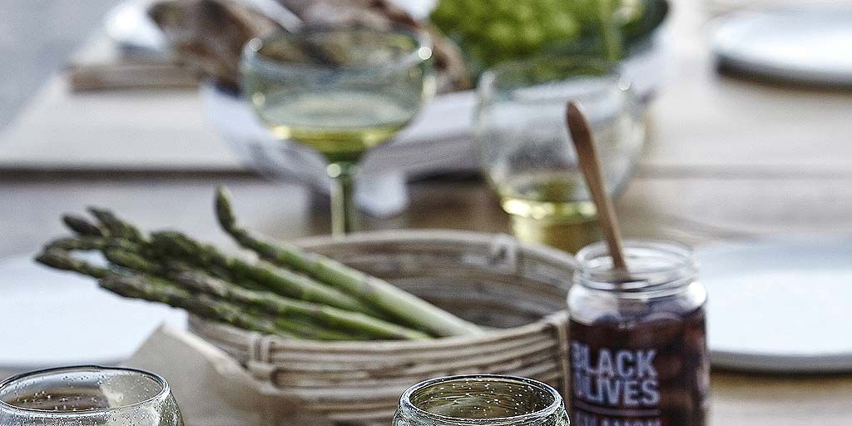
**Who's closer to the camera, the drinking glass at x=339, y=95 or the wooden spoon? Reply in plain English.**
It looks like the wooden spoon is nearer.

**Who's closer to the camera, the basket rim at x=438, y=237 or the spot at x=186, y=0? Reply in plain English.**
It looks like the basket rim at x=438, y=237 is nearer.

**Who's closer to the camera, the spot at x=806, y=300 or the green asparagus spear at x=265, y=299? Reply in plain English.**
It looks like the green asparagus spear at x=265, y=299 is nearer.

**Who's closer to the camera, the spot at x=213, y=39 or the open jar rim at x=640, y=267? Reply in plain English.**
It looks like the open jar rim at x=640, y=267 is nearer.

**The wooden spoon at x=596, y=183 is how far from the green asparagus spear at x=265, y=299 in cm? Reply in plain English.**
Close to 16.0 cm.

**Let me know the depth of the spot at x=679, y=162. Report lengths in cm. Reply in plain English.**
138.8 cm or so.

**Give the 3D distance separating the open jar rim at x=640, y=267 and the basket rim at x=438, y=237. Report lengths in cm. Reply in plain English.**
Approximately 16.5 cm.

